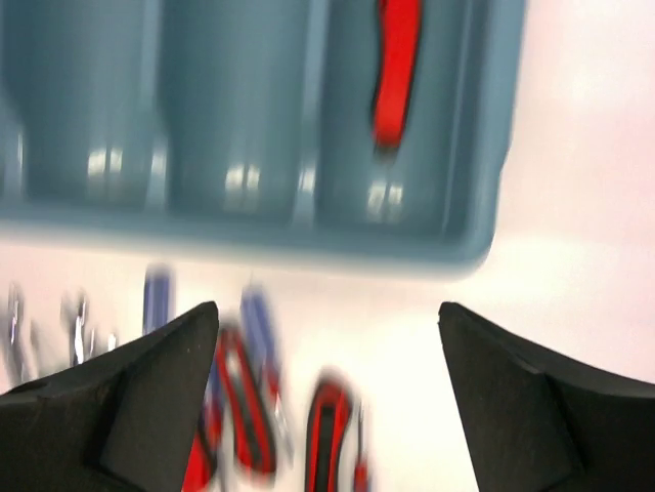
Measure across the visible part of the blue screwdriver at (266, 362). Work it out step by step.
Real span ≈ 17.6 cm
Edges: (248, 287), (290, 459)
Span in the image = √((290 − 248)² + (459 − 287)²) = 177 px
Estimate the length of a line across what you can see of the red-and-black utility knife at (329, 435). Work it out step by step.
Real span ≈ 3.3 cm
Edges: (308, 431), (343, 438)
Span in the image = √((343 − 308)² + (438 − 431)²) = 36 px
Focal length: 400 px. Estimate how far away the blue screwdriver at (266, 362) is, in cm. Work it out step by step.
Distance = focal length × real span / span in the image = 400 × 17.6 / 177 = 39.8 cm
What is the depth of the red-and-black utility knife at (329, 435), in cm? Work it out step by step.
Distance = focal length × real span / span in the image = 400 × 3.3 / 36 = 36.7 cm
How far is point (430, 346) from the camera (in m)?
0.378
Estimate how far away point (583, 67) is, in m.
0.352
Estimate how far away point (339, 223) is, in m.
0.347
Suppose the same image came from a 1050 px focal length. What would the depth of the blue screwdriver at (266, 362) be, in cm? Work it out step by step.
Distance = focal length × real span / span in the image = 1050 × 17.6 / 177 = 104.4 cm
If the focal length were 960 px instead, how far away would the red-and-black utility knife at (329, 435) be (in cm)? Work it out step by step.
Distance = focal length × real span / span in the image = 960 × 3.3 / 36 = 88.0 cm
